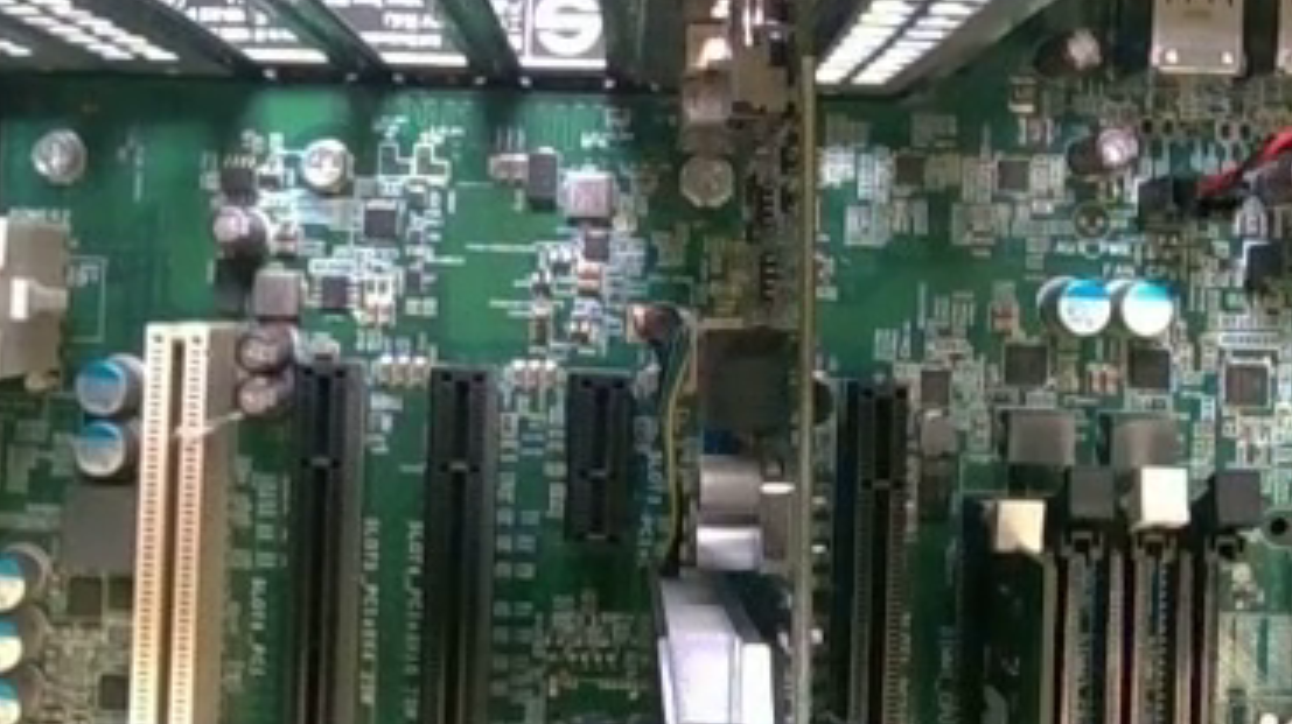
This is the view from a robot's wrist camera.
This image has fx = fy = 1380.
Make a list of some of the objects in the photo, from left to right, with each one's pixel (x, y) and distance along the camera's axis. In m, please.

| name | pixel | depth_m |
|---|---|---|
| black memory slot | [600, 410] | 0.205 |
| silver capacitor | [1083, 309] | 0.202 |

